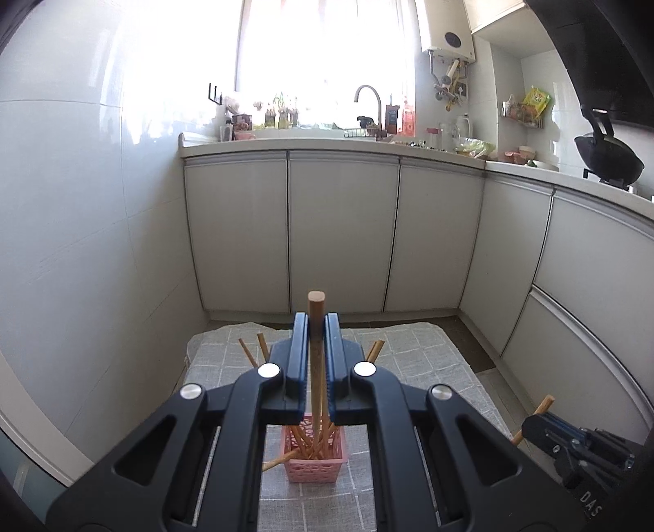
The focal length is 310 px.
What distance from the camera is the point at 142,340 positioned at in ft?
1.81

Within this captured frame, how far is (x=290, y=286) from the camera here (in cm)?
95.6

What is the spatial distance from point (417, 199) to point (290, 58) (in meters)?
1.13

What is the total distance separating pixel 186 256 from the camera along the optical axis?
2.778ft

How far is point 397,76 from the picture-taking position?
1.17 m

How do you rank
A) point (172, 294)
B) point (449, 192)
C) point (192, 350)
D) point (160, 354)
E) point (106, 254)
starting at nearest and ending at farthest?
point (106, 254) < point (192, 350) < point (160, 354) < point (172, 294) < point (449, 192)

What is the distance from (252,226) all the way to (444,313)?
3.027ft

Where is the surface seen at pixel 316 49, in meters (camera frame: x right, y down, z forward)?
(0.008, -1.232, 1.121)

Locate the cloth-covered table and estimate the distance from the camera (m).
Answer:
(429,368), 0.437 m

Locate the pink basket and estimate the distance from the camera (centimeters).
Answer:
[317,463], 20.1 centimeters

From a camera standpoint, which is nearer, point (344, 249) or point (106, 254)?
point (106, 254)

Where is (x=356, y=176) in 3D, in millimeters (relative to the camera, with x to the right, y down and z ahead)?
(141, -274, 814)

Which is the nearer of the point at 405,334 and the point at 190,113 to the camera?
the point at 405,334

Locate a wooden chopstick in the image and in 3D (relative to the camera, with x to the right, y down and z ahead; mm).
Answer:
(316, 348), at (1, 39, 103)

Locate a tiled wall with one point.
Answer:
[82, 246]

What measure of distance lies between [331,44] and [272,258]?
1313 millimetres

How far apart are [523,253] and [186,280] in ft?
3.92

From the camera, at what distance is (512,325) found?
66.1 cm

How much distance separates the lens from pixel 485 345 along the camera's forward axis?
0.83 metres

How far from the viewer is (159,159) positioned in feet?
2.03

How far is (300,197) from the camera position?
834mm
